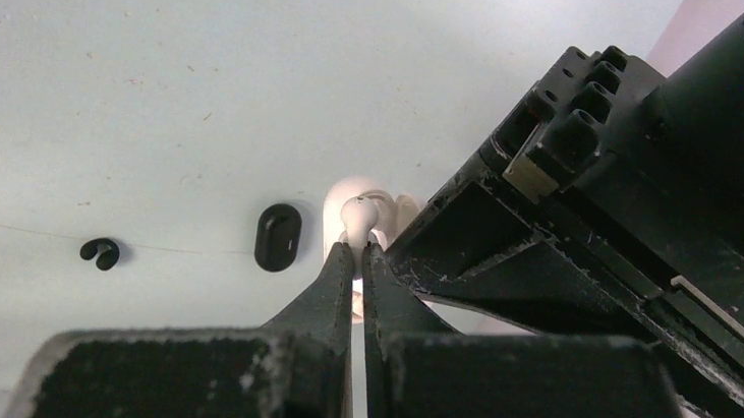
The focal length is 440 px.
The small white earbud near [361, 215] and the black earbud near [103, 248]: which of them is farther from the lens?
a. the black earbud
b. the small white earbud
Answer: a
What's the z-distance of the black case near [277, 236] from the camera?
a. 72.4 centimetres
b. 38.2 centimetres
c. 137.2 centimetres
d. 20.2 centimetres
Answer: b
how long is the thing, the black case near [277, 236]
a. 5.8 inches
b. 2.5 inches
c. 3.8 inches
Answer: b
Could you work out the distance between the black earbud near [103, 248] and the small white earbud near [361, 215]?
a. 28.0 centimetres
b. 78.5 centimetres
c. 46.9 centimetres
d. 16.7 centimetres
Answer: a
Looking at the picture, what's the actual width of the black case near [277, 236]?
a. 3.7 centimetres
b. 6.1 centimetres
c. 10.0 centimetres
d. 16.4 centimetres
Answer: a
